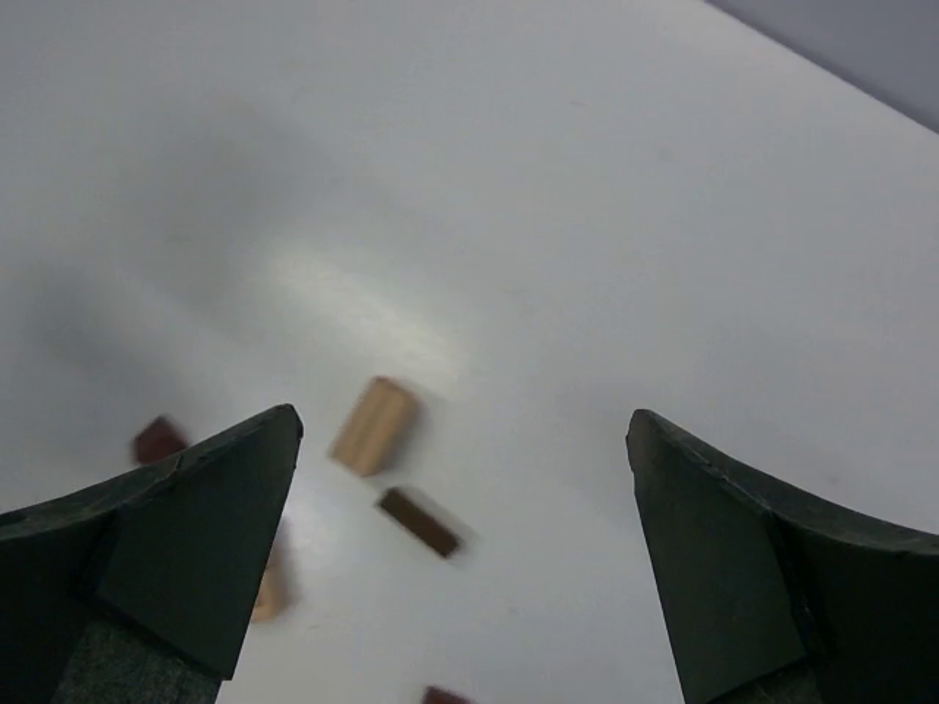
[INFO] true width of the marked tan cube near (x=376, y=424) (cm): 3.8
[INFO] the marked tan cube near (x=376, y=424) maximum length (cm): 6.2
